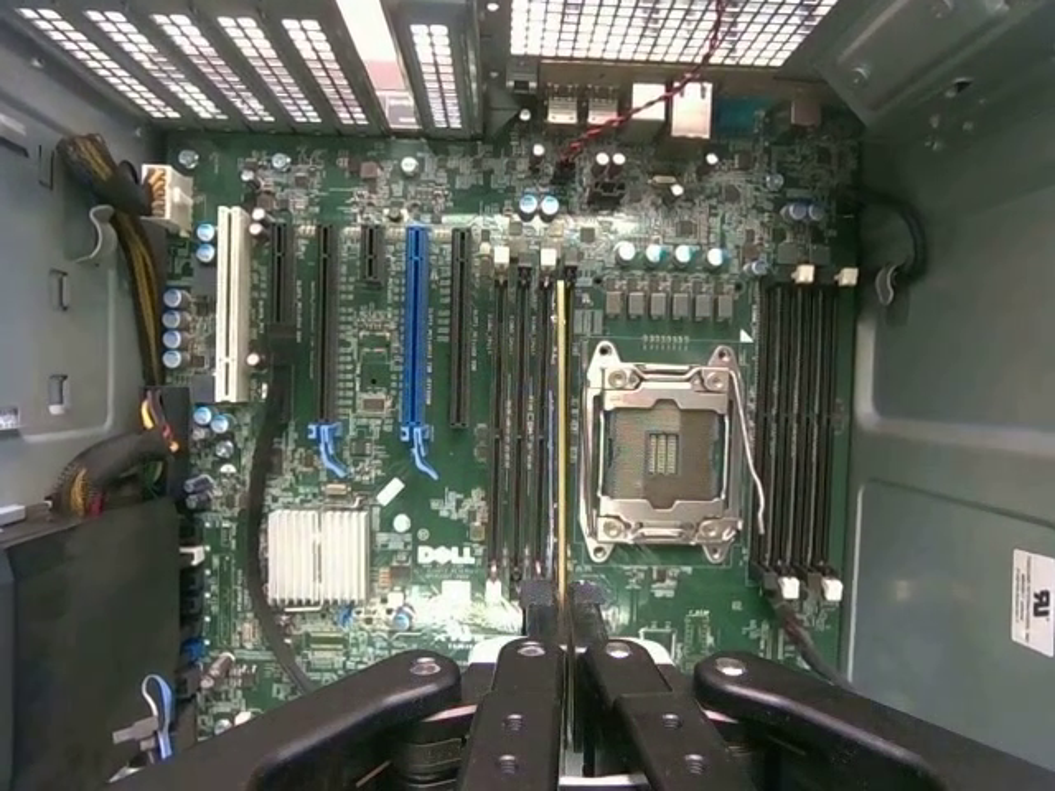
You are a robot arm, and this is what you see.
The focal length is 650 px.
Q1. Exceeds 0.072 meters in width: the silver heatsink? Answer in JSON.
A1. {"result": false}

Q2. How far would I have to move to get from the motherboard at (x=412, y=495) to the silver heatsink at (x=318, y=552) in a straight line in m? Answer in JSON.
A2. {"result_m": 0.050}

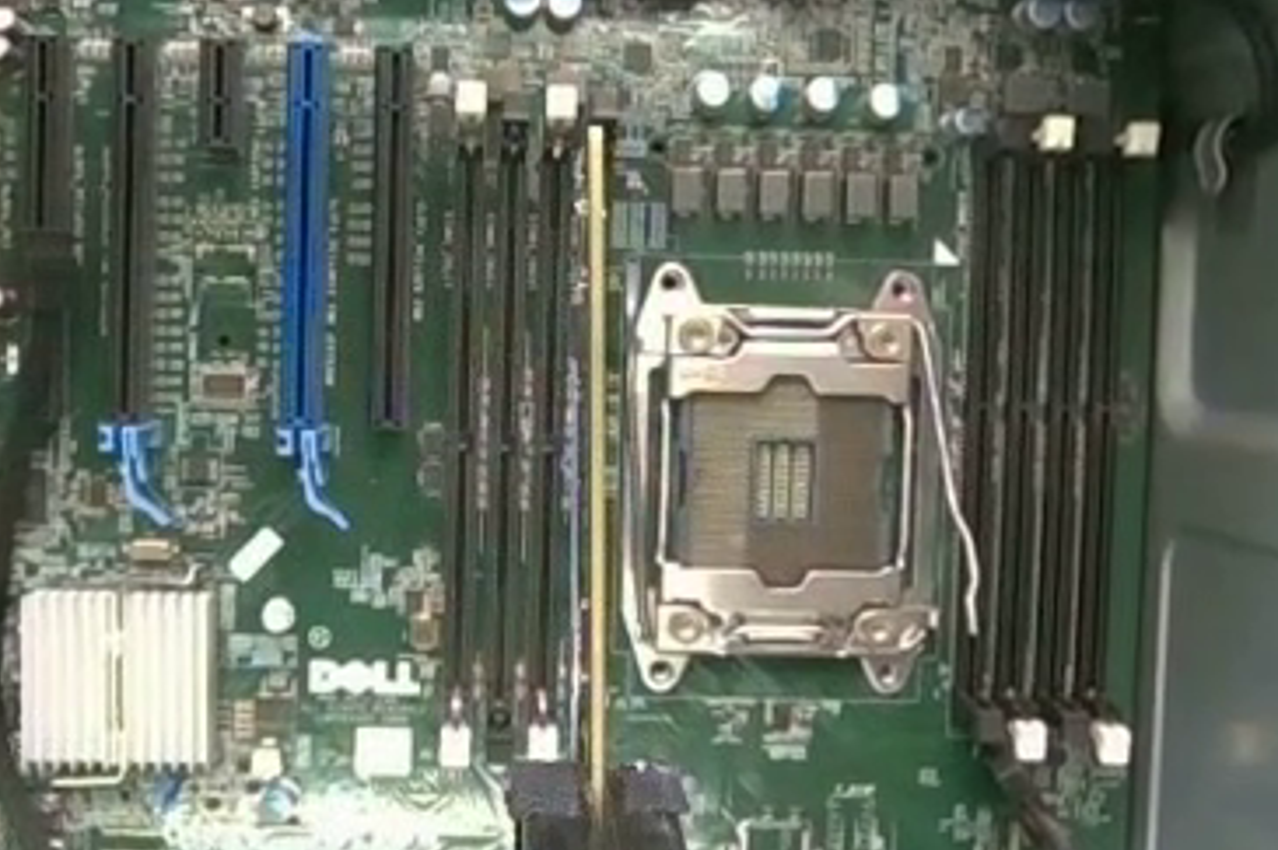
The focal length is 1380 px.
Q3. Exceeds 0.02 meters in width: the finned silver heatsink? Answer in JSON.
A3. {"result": true}

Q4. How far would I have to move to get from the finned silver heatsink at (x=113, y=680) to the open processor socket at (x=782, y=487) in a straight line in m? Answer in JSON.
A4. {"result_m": 0.166}

